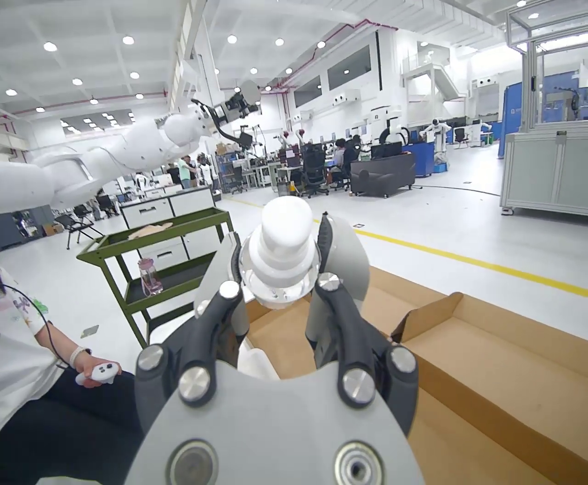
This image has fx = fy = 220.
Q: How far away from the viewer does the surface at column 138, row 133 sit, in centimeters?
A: 53.6 cm.
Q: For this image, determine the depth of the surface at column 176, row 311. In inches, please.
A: 58.9 in.
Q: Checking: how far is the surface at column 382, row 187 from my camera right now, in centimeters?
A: 327.7 cm.
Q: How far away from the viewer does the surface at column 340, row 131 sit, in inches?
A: 232.7 in.
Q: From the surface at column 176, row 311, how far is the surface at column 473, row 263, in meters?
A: 2.115 m.
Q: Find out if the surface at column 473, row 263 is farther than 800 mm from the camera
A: Yep.
